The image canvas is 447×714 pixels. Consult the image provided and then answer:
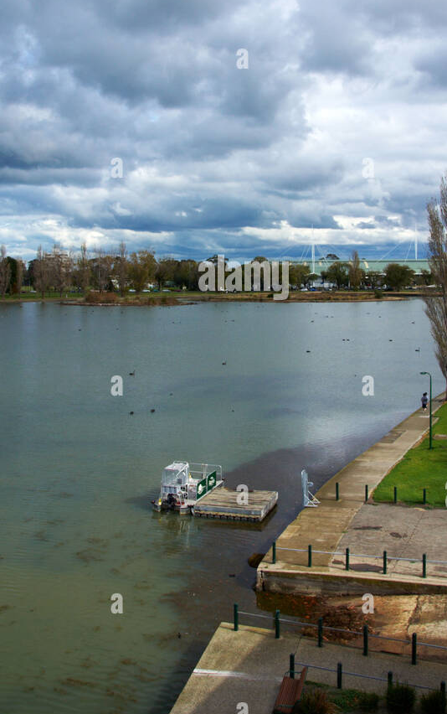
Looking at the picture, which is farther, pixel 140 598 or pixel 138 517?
pixel 138 517

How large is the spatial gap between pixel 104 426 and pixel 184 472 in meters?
15.4

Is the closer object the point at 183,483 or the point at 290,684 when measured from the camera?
the point at 290,684

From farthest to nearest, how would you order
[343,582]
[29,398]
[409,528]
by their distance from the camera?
[29,398], [409,528], [343,582]

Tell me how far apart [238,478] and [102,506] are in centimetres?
649

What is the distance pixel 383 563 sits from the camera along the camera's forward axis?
19789 mm

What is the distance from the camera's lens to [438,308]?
153ft

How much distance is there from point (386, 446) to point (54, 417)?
74.2ft

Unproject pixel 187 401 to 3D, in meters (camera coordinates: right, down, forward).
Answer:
(-2.63, 3.23, 51.18)

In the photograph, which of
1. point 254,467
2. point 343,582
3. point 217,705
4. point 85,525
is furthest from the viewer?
point 254,467

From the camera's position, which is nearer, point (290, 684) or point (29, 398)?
point (290, 684)

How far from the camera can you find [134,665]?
1766 cm

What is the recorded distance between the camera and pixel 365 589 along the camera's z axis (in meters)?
19.3

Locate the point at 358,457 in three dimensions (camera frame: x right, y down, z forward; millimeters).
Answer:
(6359, 4727, 33063)

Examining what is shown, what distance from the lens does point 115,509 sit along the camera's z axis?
95.3 ft

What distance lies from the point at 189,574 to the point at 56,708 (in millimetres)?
7383

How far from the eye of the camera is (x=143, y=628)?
19429mm

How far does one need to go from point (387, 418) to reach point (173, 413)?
1399 cm

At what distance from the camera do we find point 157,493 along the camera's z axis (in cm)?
3100

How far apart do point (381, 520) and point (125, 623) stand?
9.20 meters

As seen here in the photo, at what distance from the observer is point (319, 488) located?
29716mm

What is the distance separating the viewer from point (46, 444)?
131ft

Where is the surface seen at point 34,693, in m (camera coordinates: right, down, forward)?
(-4.33, 7.71, 16.71)
